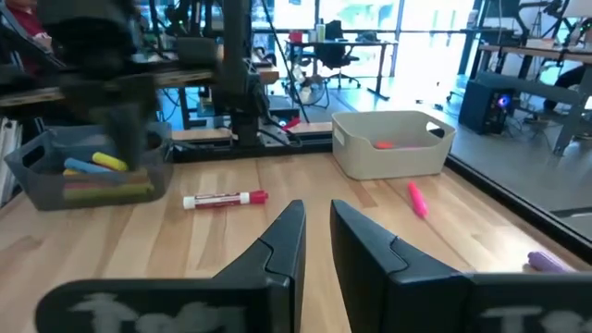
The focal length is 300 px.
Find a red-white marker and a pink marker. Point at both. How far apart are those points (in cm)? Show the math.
Red-white marker: at (243, 198), depth ~ 43.9 cm
Pink marker: at (420, 207), depth ~ 42.7 cm
Difference across the image ~ 25.3 cm
Depth difference = 43.9 - 42.7 = 1.2 cm
Straight-line distance = sqrt(difference across the image**2 + depth difference**2) = sqrt(25.3**2 + 1.2**2) = 25.3 cm
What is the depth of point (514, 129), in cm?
316.0
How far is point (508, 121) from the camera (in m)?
3.190
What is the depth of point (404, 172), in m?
0.517
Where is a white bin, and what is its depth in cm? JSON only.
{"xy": [401, 128], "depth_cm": 62.0}
